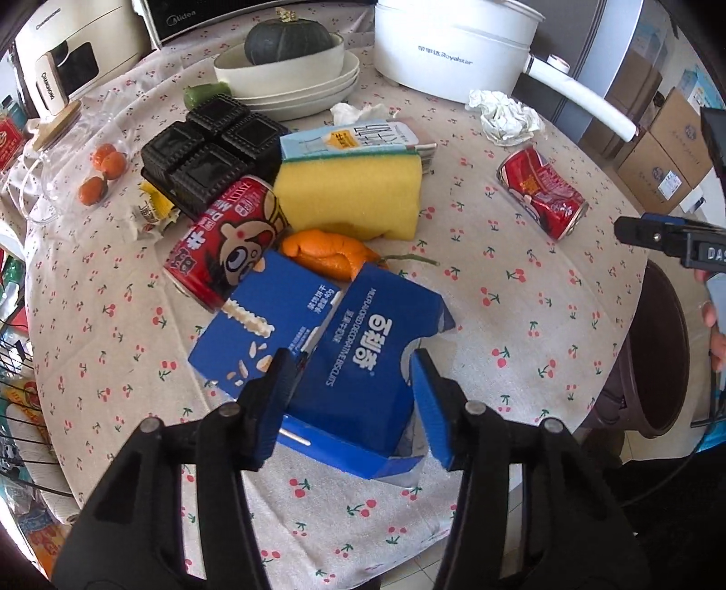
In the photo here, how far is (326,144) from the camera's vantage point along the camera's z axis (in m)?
0.190

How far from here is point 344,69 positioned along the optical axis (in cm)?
24.3

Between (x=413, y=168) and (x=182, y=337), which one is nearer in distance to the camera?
(x=413, y=168)

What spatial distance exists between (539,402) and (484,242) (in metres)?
0.127

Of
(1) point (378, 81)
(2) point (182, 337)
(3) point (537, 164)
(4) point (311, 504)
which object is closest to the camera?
(4) point (311, 504)

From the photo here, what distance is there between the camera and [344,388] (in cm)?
10.8

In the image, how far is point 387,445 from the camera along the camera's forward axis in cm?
9.8

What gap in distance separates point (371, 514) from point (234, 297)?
161mm

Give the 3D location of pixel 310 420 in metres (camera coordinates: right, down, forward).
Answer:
(-0.016, 0.052, 0.099)

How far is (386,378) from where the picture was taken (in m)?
0.114

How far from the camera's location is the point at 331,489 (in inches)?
5.34

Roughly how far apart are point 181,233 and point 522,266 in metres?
0.282

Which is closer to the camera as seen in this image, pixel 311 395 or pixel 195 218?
pixel 311 395

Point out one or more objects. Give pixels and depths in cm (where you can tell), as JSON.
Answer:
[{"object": "brown bin", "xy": [649, 346]}, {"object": "milk carton", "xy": [358, 136], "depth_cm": 19.7}, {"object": "torn blue biscuit box", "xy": [336, 357], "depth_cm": 11.3}, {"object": "squash", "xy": [286, 43]}, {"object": "yellow sponge", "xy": [353, 200], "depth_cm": 15.8}, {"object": "cherry-print tablecloth", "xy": [521, 326], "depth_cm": 16.8}]

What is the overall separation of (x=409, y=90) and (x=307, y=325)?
1.102 ft

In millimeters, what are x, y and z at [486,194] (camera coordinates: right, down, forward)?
(122, -83, 222)

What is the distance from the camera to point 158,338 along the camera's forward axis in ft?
0.557

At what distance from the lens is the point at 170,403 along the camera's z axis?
152 millimetres
